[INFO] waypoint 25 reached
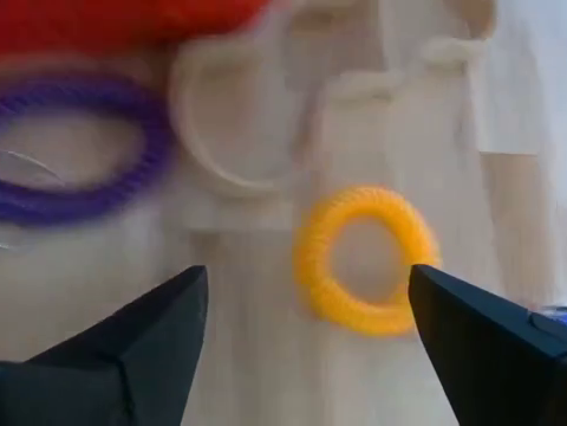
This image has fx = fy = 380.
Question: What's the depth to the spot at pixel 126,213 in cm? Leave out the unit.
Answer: 11.1

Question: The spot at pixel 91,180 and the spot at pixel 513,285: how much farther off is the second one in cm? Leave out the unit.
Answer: 4.7

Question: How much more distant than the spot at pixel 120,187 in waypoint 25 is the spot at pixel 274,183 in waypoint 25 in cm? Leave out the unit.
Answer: 2.2

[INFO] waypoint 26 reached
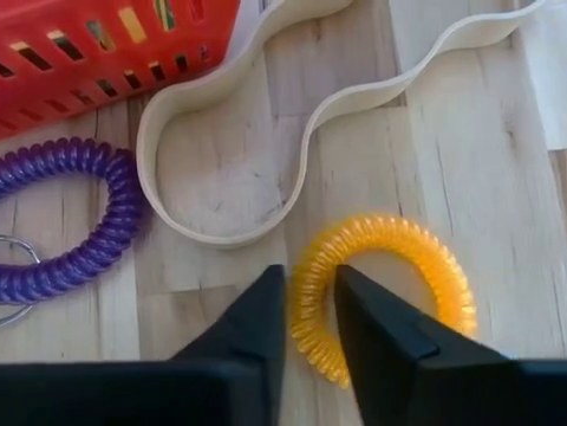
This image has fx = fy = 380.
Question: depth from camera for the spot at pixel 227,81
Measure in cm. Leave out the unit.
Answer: 10.4

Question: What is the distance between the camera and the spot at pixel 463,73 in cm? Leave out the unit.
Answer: 11.4

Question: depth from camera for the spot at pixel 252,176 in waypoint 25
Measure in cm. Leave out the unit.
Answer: 12.6

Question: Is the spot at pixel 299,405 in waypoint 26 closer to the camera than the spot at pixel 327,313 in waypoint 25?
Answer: Yes

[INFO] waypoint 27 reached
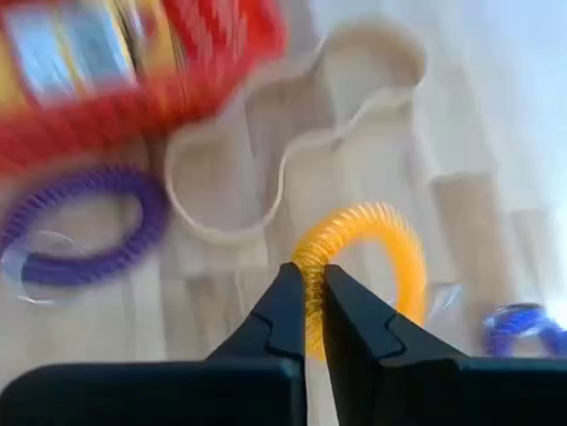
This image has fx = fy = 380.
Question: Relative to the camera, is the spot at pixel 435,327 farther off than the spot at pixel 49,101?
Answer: Yes

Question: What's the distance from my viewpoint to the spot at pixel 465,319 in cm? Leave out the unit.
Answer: 17.5

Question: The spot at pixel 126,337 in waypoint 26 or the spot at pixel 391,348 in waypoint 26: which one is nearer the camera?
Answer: spot at pixel 391,348 in waypoint 26

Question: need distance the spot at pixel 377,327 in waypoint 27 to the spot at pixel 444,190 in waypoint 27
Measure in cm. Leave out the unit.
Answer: 14.1

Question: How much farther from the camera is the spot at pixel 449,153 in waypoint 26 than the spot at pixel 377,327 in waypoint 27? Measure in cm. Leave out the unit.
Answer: 4.1

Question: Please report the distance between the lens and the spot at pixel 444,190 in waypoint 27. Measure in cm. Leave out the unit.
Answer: 19.1

